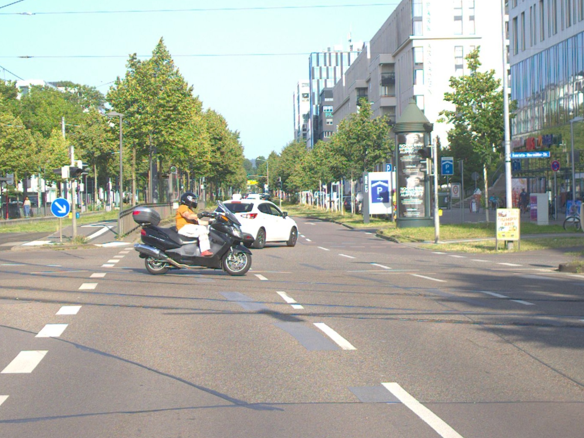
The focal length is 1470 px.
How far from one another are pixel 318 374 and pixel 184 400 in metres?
1.72

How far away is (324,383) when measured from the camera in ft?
37.4

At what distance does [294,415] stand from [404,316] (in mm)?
7717

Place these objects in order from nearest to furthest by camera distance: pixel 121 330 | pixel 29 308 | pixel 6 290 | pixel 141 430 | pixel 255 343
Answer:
pixel 141 430 < pixel 255 343 < pixel 121 330 < pixel 29 308 < pixel 6 290

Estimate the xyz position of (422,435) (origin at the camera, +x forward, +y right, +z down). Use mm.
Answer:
(9141, 812, 1339)

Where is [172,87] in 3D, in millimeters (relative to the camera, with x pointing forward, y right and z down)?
(65341, -5338, -5827)

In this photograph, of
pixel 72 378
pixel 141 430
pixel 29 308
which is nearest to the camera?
pixel 141 430

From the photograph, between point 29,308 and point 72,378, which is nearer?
point 72,378

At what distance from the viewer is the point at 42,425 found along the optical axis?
9434 millimetres

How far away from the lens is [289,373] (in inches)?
477

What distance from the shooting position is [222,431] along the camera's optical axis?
9.43m

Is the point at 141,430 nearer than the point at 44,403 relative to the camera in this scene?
Yes

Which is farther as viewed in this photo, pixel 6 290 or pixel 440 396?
pixel 6 290

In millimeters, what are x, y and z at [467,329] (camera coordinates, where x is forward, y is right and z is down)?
(15610, 1865, 1169)

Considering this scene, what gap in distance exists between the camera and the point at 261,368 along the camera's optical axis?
40.8ft

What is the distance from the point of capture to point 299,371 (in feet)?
39.9

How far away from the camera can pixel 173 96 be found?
64843 millimetres

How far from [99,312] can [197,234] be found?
8.83m

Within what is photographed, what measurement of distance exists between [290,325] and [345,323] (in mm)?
616

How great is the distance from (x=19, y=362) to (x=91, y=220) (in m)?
36.2

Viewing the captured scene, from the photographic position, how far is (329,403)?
34.8 ft

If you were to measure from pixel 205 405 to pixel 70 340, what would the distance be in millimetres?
4853

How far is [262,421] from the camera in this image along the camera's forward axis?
9590mm
